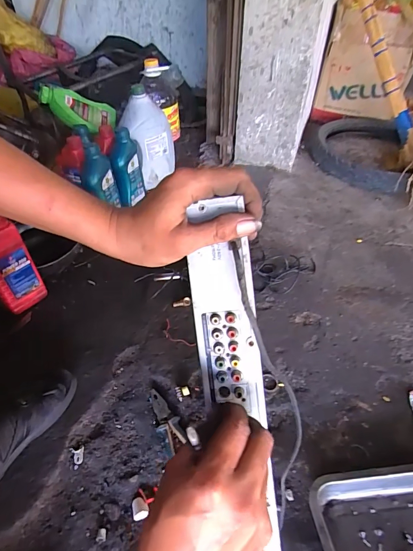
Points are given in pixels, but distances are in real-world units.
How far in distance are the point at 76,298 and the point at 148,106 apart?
2.098 ft

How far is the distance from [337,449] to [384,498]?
9.2cm

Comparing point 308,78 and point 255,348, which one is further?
point 308,78

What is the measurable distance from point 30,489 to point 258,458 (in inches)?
18.78

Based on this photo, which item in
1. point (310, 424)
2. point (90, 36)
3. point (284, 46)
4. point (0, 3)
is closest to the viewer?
point (310, 424)

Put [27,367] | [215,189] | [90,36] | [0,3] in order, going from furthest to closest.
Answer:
1. [90,36]
2. [0,3]
3. [27,367]
4. [215,189]

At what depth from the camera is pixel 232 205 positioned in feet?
1.02

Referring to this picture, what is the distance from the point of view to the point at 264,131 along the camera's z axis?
1.21 m

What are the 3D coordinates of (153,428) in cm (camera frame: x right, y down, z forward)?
(-9.7, 28.1, 61.6)

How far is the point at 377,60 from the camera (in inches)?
47.01

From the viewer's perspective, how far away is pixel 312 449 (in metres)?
0.60

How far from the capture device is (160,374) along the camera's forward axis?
26.97 inches

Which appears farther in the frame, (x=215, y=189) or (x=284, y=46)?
(x=284, y=46)

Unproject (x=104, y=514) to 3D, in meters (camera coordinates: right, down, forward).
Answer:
(-0.161, 0.378, 0.524)

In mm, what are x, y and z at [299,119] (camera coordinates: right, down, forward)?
(302, -506, 1155)

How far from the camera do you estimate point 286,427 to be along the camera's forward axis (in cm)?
63.1

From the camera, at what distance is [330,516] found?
1.733ft

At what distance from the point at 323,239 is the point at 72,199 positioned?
845 mm

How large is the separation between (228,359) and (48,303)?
0.66m

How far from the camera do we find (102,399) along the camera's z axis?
644 mm

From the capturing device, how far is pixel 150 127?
1.13m

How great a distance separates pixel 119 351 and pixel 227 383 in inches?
17.62

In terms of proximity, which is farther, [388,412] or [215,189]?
[388,412]
